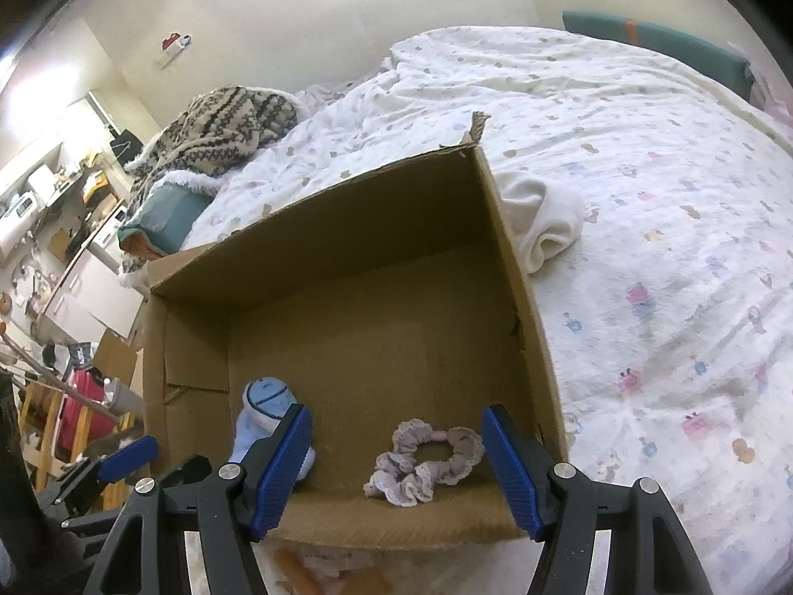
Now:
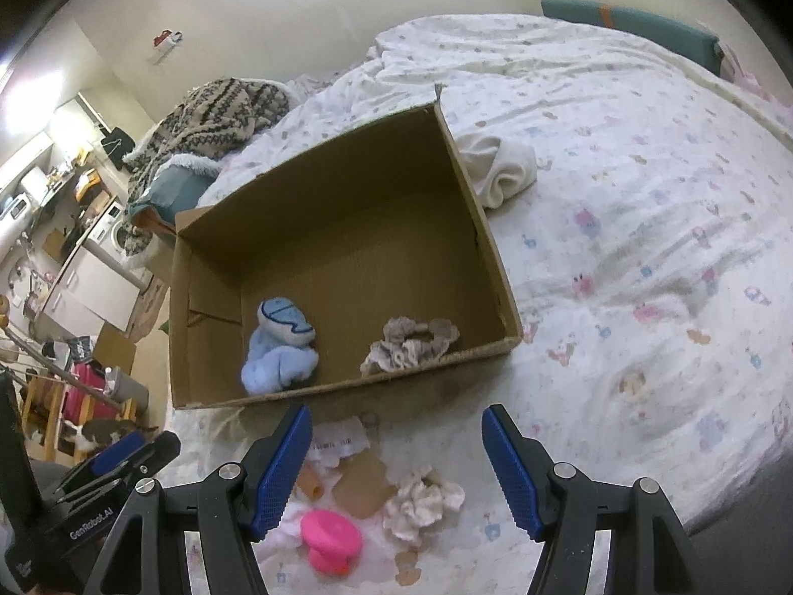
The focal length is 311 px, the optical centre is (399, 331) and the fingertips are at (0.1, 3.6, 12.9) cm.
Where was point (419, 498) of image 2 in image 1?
out of view
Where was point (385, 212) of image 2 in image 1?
[401, 275]
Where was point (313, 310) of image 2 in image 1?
[310, 395]
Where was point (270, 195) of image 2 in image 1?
[266, 243]
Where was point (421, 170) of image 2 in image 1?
[449, 227]
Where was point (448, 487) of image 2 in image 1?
out of view
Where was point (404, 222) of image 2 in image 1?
[425, 291]
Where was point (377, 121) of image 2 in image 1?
[404, 162]
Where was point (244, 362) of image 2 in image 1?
[232, 446]
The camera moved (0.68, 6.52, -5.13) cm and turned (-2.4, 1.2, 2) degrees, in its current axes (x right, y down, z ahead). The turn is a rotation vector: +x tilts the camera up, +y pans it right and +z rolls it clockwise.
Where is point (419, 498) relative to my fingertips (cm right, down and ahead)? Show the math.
Match in image 1: out of view, so can't triangulate
Depth by eye ≈ 17.4 cm
Right of the camera ≈ 1.3 cm
Down from the camera ≈ 10.5 cm
From the fingertips = (right, down, depth) − fingertips = (1.3, 10.5, 17.4) − (0.1, 3.6, 12.9) = (1.2, 6.9, 4.5) cm
If I closed now, would that point be between the fingertips? no
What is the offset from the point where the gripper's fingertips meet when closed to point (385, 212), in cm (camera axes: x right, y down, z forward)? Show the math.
Match in image 1: (401, 275)
Lens distortion: too large to triangulate
Depth by eye ≈ 29.3 cm
Right of the camera ≈ -1.4 cm
Down from the camera ≈ -11.8 cm
From the fingertips = (right, down, depth) − fingertips = (-1.4, -11.8, 29.3) − (0.1, 3.6, 12.9) = (-1.5, -15.4, 16.4) cm
If I closed now, would that point be between the fingertips? no
